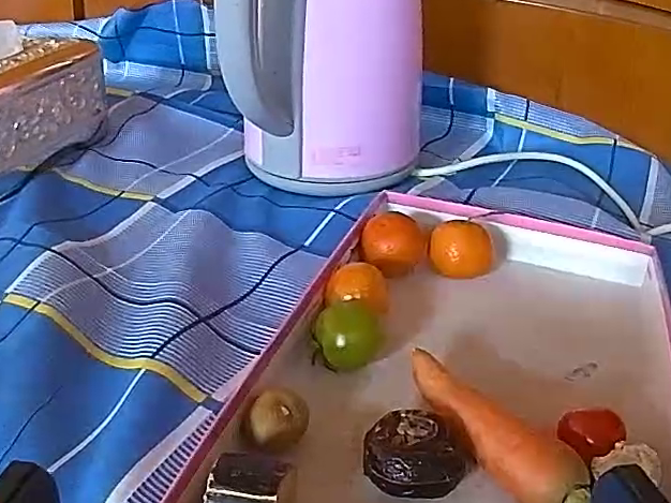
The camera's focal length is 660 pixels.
Prompt: Assuming the pink kettle and the dark round fruit at (417, 454) were identical in real size, which would cover more pixels, the pink kettle or the dark round fruit at (417, 454)?
Response: the dark round fruit

Prompt: If you listed the objects in the order a Hebrew reader scans a line, which comes first, the dark cut chunk or the carrot?
Response: the carrot

Prompt: Between the kiwi and the red tomato at (592, 427), which would max() with key set to pixel x return, the red tomato at (592, 427) or the kiwi?
Response: the red tomato

Prompt: Would the claim that the green tomato at (347, 336) is smaller than the silver tissue box at (2, 114) be incorrect for the real objects?
Response: no

Prompt: Shove the kiwi toward the carrot: does it go right or left in this picture?
Response: right

Prompt: To bring the red tomato at (592, 427) toward the dark round fruit at (417, 454), should the gripper drag it leftward in the image?
Response: yes

